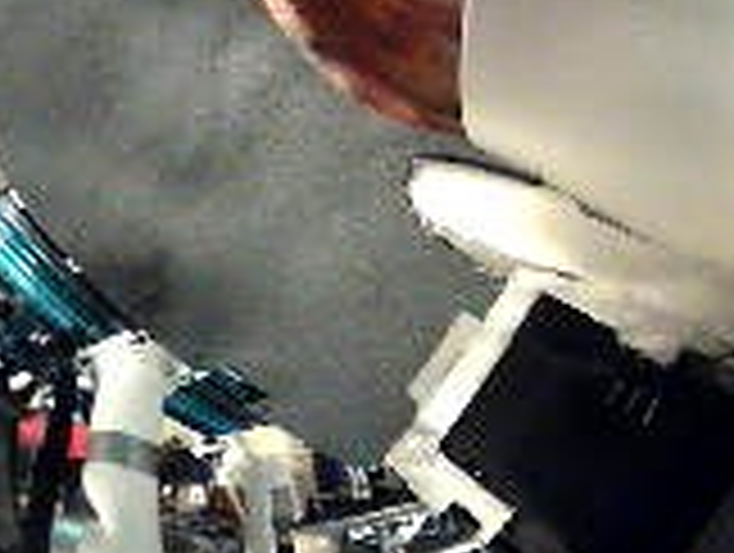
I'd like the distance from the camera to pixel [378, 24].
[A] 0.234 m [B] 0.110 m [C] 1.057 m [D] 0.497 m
B
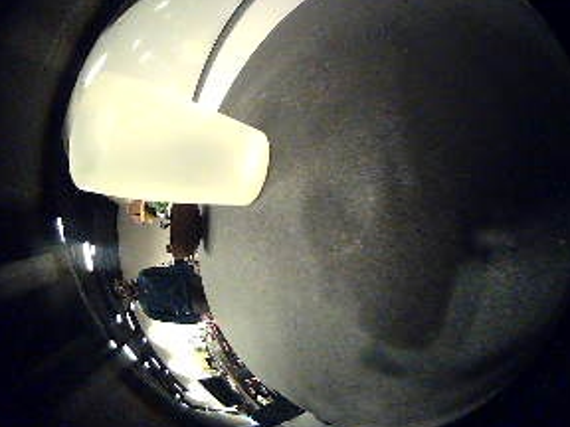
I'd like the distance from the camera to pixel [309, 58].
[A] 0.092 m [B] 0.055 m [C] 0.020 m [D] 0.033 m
A
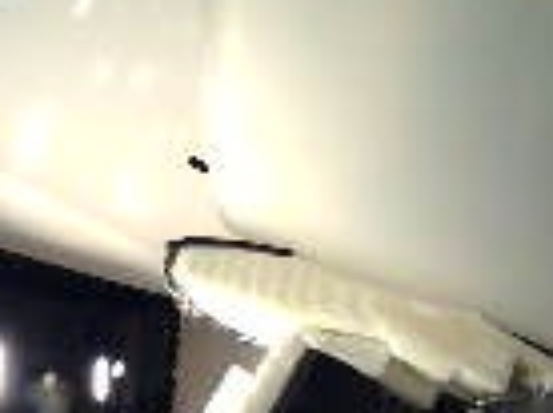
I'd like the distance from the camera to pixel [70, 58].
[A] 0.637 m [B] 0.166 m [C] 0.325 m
A
